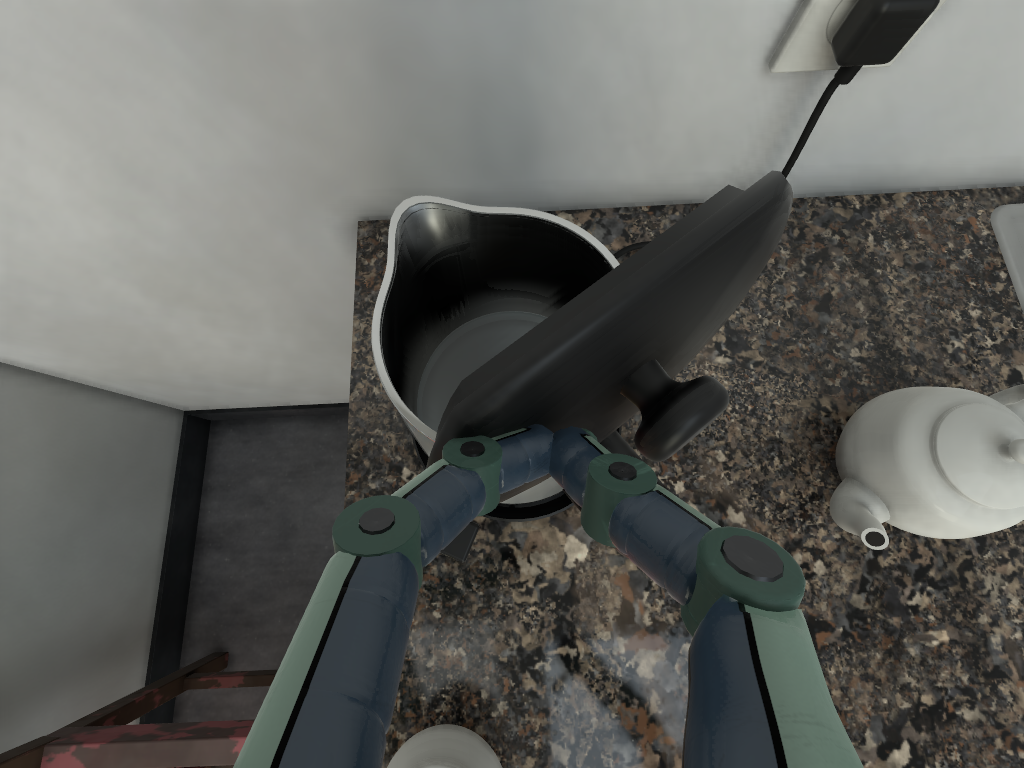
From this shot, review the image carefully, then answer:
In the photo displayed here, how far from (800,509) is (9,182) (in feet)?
2.408

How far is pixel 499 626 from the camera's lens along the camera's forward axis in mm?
358

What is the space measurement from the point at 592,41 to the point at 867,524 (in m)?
0.362

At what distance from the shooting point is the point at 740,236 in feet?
0.299

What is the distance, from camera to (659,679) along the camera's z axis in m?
0.347

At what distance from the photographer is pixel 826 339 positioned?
1.357ft

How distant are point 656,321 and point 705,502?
0.337 metres

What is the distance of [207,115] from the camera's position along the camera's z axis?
0.330m

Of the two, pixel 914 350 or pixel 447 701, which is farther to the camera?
pixel 914 350

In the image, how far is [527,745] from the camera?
33.7 centimetres

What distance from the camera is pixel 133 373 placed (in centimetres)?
90.8

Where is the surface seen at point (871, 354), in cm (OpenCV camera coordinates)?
(33.0, -2.7, 40.9)

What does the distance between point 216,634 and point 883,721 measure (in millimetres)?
1433

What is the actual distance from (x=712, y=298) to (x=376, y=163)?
0.367 metres

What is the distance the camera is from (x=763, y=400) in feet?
1.313

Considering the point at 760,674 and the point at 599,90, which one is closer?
the point at 760,674

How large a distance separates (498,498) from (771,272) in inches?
17.78

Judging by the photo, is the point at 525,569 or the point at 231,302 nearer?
the point at 525,569

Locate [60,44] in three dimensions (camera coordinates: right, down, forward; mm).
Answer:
(-280, -210, 276)

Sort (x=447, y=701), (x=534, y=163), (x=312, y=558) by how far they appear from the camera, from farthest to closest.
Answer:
(x=312, y=558) > (x=534, y=163) > (x=447, y=701)

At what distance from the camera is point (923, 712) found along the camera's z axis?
0.337m

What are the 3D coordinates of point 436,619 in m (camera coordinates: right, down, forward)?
(-0.061, 0.191, 0.361)

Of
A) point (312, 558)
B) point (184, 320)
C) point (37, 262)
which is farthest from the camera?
point (312, 558)
